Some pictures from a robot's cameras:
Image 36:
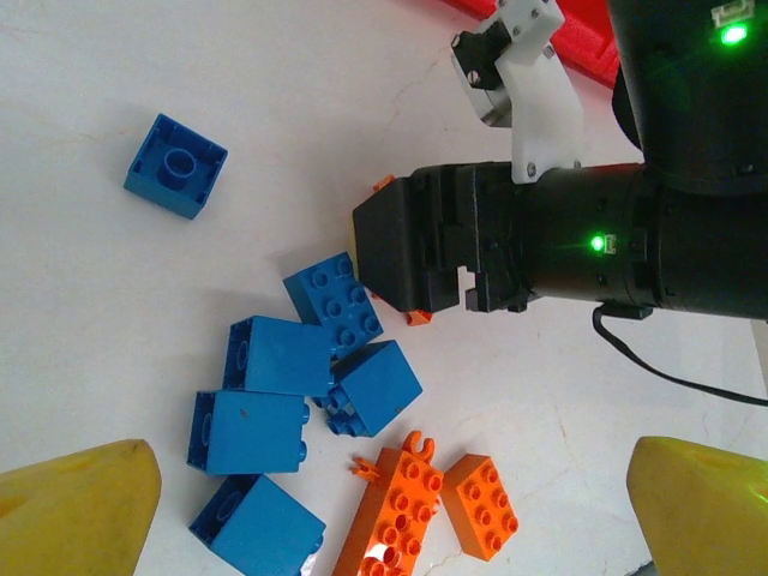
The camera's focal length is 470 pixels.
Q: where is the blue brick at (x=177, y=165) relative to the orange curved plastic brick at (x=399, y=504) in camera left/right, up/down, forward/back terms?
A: 10.0cm left / 16.4cm up / 2.7cm back.
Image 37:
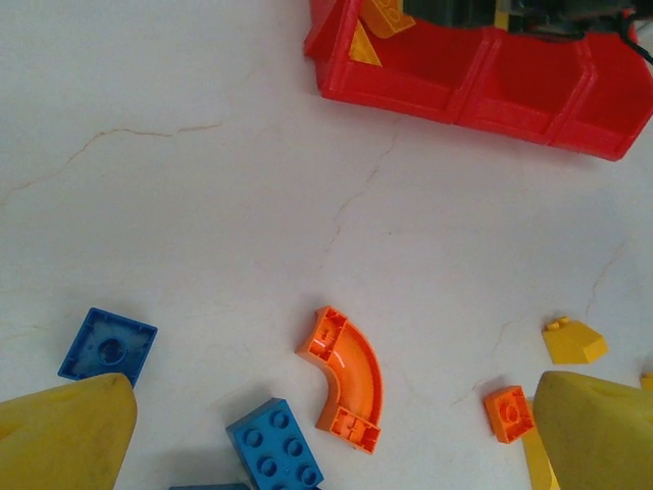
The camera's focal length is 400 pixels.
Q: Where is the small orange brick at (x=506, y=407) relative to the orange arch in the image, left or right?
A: Right.
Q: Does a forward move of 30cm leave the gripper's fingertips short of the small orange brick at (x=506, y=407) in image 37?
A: No.
